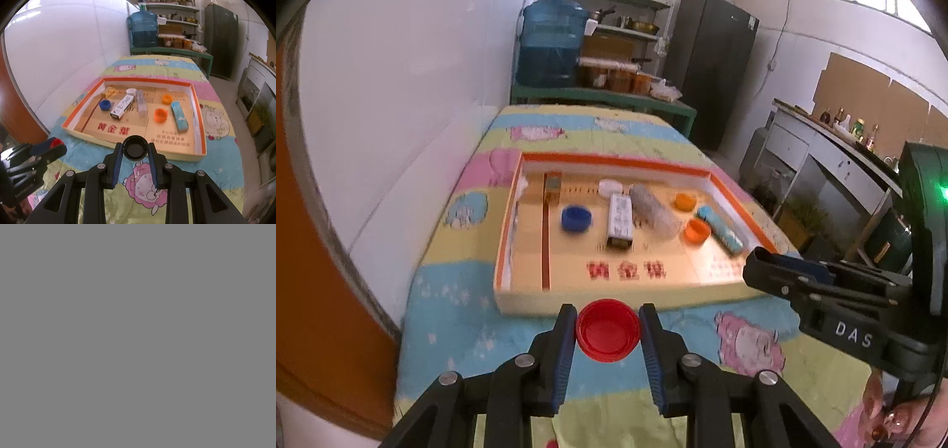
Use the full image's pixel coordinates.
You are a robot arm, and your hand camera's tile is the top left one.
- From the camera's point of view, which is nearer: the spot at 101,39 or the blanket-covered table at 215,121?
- the blanket-covered table at 215,121
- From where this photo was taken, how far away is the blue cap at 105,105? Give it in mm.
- about 272mm
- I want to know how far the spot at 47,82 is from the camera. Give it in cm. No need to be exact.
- about 22cm
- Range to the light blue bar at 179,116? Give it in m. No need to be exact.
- about 0.22m
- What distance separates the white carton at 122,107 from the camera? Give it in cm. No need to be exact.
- about 25cm
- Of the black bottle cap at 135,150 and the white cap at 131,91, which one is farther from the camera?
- the white cap
